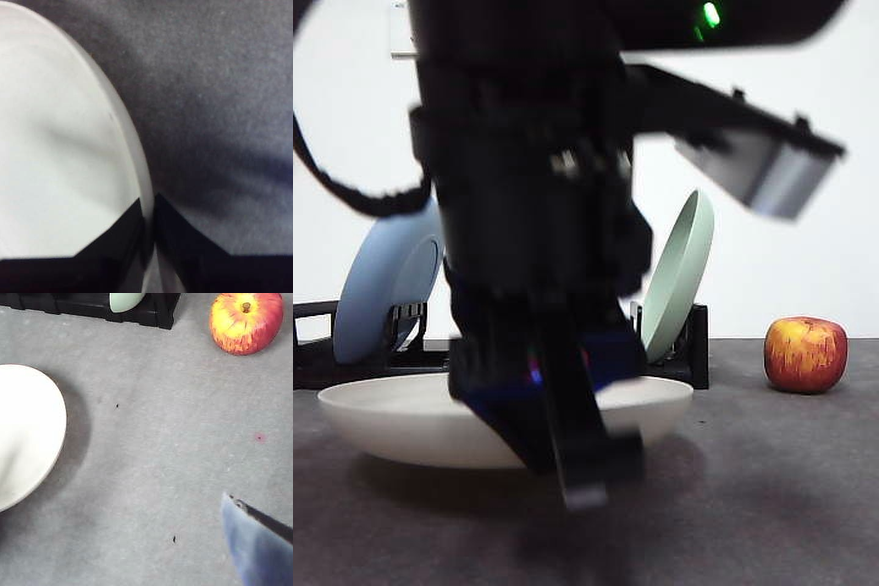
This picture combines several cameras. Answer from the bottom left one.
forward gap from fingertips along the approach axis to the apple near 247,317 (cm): 27.2
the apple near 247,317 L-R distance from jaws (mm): right by 145
